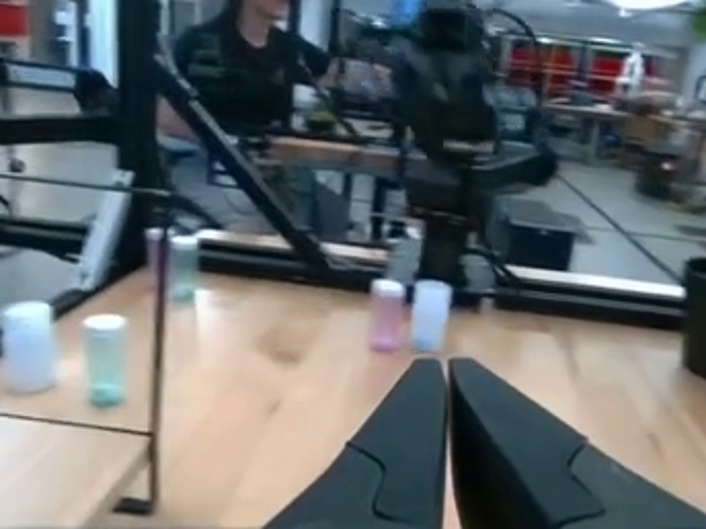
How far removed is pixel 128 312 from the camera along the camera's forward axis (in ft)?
2.183

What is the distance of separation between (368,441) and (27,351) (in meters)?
0.482

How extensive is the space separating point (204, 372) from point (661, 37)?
4055 millimetres

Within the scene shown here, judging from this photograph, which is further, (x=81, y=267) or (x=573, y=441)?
(x=81, y=267)

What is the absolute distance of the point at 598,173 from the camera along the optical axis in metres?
4.028

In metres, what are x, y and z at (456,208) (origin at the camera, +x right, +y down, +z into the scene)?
(0.114, -0.061, 0.724)

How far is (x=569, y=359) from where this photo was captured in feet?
2.084

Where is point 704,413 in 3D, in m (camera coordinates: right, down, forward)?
(0.301, 0.127, 0.547)

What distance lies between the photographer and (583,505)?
61 mm

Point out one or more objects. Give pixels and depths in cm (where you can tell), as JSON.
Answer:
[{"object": "person", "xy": [241, 33]}, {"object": "pinkish bottle", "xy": [388, 312], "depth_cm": 62.1}]

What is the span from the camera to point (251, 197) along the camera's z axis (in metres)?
0.830

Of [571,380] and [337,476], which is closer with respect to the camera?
[337,476]

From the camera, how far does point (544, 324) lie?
0.727m

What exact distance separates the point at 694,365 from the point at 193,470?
1.580 feet

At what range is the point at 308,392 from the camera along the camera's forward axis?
0.530 m

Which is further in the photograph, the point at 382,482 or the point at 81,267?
the point at 81,267

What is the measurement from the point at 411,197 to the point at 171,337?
0.960 ft

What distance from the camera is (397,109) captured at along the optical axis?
1.967 feet
